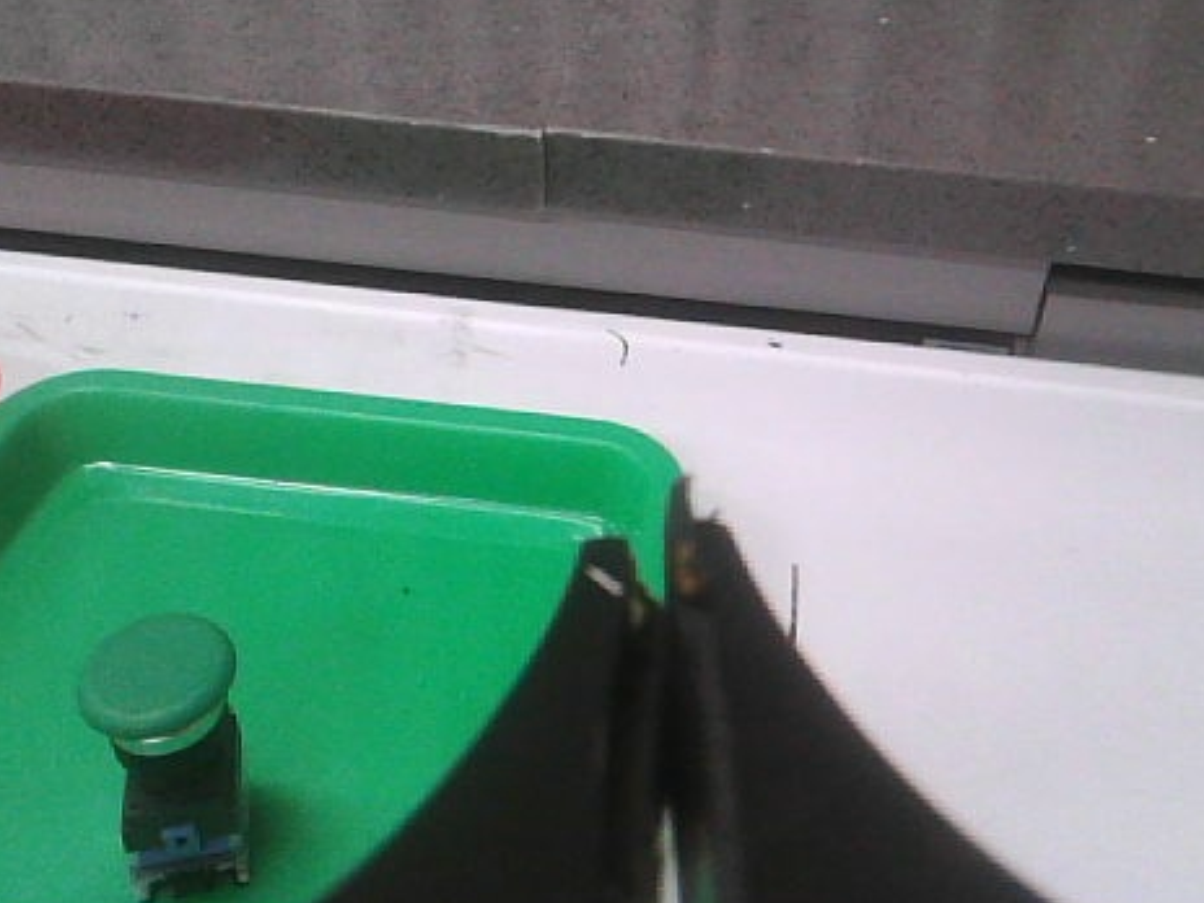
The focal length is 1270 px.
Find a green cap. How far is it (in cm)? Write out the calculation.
Location: (156, 681)
Edges: (132, 751), (178, 613)
Apparent span = √((178 - 132)² + (751 - 613)²) = 145 px
True span ≈ 3.5 cm
Depth = focal length × true span / apparent span = 1270 × 3.5 / 145 = 30.7 cm
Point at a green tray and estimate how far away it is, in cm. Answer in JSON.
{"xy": [380, 546], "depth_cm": 46.6}
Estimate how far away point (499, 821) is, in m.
0.071
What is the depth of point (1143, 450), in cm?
53.4
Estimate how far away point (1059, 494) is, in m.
0.508
